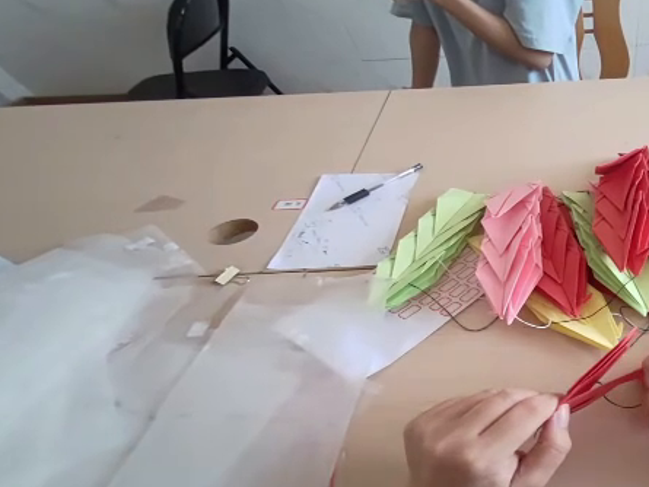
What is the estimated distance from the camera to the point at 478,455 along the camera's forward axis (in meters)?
0.214

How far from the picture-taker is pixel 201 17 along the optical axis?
1754mm

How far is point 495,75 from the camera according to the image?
97.9 centimetres

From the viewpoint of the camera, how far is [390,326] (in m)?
0.422

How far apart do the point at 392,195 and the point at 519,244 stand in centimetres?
23.6

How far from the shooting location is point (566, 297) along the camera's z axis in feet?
1.107

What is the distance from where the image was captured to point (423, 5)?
1050 millimetres

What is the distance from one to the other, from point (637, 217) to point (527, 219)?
0.358 ft

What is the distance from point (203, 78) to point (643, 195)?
1.961 meters

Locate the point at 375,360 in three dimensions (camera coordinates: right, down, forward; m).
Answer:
(0.032, 0.124, 0.397)

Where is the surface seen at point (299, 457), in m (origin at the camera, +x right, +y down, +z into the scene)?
(-0.022, 0.200, 0.359)

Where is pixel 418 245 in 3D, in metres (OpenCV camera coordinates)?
(0.081, -0.001, 0.480)

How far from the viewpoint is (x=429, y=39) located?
3.770 ft

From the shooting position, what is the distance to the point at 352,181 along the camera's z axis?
0.648 meters

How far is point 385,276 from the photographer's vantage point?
17.82 inches
